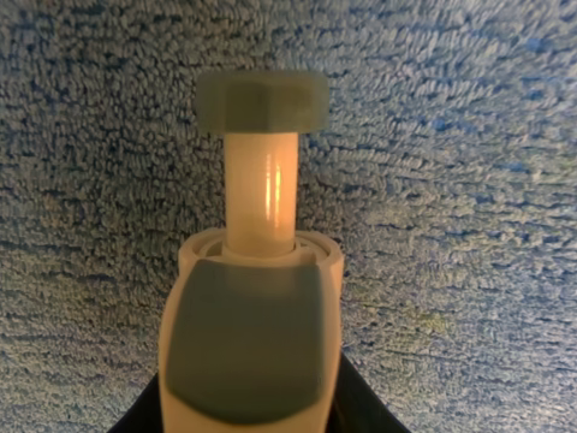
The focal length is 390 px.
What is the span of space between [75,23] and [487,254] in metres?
0.10

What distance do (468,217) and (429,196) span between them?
0.01 metres

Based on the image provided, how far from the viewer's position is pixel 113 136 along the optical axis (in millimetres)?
77

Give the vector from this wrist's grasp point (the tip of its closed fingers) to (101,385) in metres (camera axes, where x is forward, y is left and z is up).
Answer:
(0.012, 0.044, -0.013)

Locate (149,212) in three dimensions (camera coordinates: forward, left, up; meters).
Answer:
(0.085, 0.031, 0.001)

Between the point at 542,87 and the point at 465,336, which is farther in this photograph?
the point at 465,336

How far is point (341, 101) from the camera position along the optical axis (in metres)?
0.08

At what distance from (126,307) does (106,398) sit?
3.3cm

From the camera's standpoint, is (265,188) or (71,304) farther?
(71,304)

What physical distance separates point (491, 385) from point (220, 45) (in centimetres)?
11.2

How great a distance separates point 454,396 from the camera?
115 mm

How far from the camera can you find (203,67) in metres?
0.07

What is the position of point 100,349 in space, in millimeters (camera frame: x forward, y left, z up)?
(102, 52, -37)

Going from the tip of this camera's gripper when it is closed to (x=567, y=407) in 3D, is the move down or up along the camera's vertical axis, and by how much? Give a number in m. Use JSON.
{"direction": "down", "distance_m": 0.018}

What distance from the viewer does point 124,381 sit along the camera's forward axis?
0.235 ft

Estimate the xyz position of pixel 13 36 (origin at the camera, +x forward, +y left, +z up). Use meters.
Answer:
(0.068, 0.052, 0.034)

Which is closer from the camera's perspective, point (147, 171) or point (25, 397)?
point (147, 171)

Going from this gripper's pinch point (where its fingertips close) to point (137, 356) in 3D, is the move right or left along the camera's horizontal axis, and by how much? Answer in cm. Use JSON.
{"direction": "left", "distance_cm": 3.1}

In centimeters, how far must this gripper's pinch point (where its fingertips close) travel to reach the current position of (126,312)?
3.3

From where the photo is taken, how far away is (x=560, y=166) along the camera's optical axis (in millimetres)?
86

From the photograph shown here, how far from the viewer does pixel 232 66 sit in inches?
2.89

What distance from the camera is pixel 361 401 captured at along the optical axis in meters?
0.07

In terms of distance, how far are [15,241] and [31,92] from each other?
37mm

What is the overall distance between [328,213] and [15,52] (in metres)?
0.07

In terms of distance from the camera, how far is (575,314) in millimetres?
103
